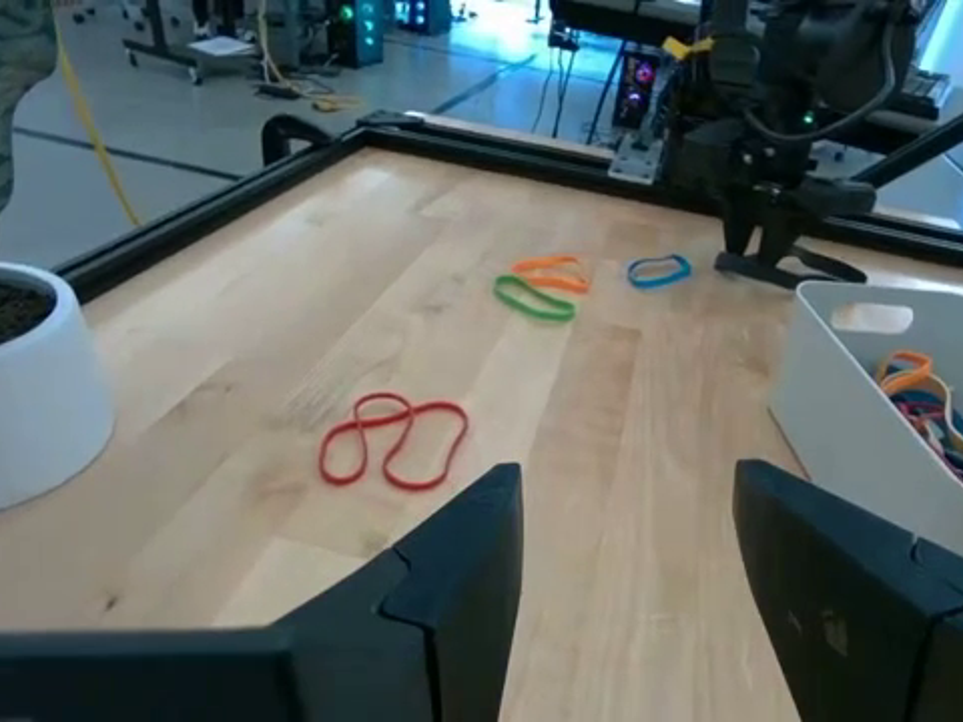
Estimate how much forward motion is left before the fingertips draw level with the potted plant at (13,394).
0.139 m
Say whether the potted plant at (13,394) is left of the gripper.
Yes
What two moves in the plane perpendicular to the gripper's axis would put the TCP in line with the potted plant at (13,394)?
Left by 0.230 m; down by 0.042 m
